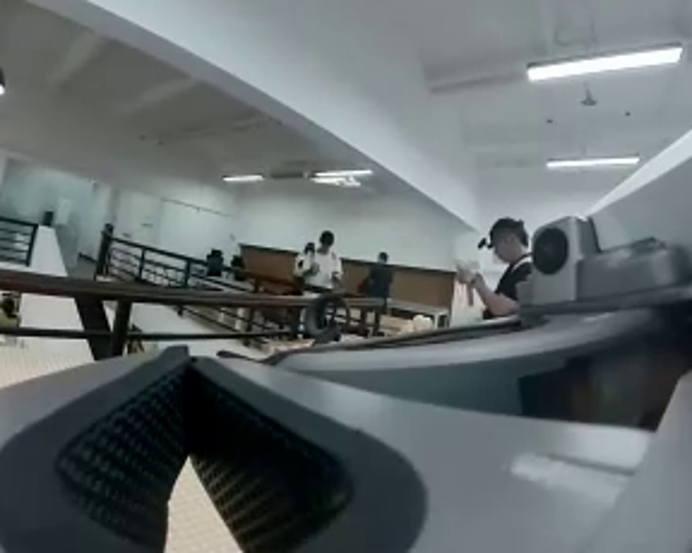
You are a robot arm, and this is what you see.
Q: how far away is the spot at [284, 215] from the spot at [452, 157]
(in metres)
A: 3.96 m
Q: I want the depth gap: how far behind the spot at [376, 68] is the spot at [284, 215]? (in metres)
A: 4.79 m
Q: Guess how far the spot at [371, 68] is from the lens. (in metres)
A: 3.32 m
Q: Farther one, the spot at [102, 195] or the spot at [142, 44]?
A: The spot at [102, 195]
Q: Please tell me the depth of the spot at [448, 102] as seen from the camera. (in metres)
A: 5.10 m
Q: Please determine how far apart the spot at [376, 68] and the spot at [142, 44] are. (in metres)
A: 2.61 m
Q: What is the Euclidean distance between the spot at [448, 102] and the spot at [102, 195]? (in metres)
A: 7.49 m
